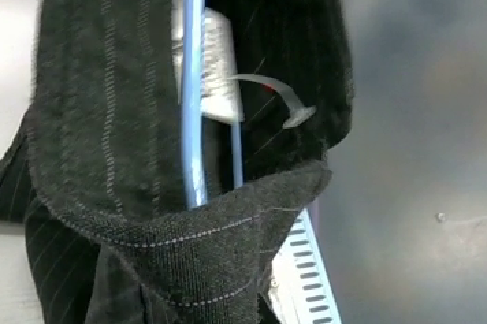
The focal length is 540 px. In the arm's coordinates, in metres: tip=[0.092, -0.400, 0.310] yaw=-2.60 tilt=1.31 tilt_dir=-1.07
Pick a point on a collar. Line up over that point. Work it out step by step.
Collar: at (216, 293)
Spot straight below the gripper: (226, 306)
Error right in the image ≈ -0.011 m
Error up in the image ≈ -0.017 m (measured parallel to the ground, though from here the point appears above the landing spot)
Image right, in the arm's axes = (cos(yaw), sin(yaw)) = (cos(-2.60), sin(-2.60)) = (-0.857, -0.516)
Image up, in the arm's axes = (-sin(yaw), cos(yaw)) = (0.516, -0.857)
Move = error right × image right + error up × image up = -0.011 × (-0.857, -0.516) + (-0.017) × (0.516, -0.857) = (0.001, 0.020) m
New position = tip + move = (0.092, -0.400) + (0.001, 0.020) = (0.093, -0.380) m
Length of the move = √(0.001² + 0.020²) = 0.02002 m
Lined up to begin with (within 0.02 m)? 0.02002 ≥ 0.02, so no
